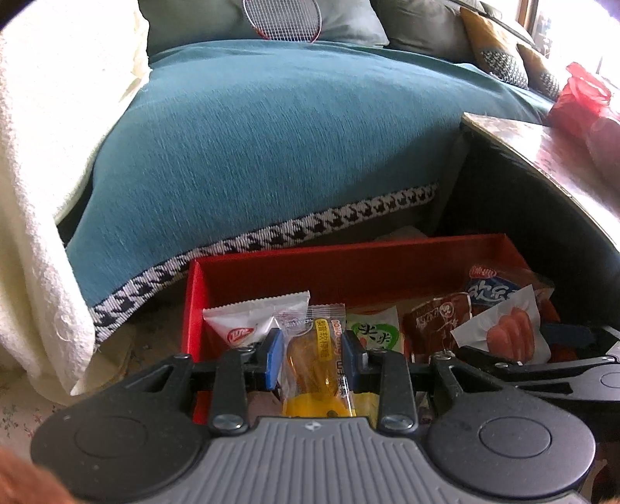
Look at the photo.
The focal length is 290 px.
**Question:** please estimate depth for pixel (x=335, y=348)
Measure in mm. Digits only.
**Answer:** 144

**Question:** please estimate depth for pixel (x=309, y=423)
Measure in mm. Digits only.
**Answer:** 61

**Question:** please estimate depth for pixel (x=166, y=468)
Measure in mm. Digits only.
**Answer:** 41

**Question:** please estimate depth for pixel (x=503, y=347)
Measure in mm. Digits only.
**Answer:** 166

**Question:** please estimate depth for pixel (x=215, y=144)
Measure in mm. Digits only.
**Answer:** 168

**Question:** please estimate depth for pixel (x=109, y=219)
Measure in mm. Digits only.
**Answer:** 147

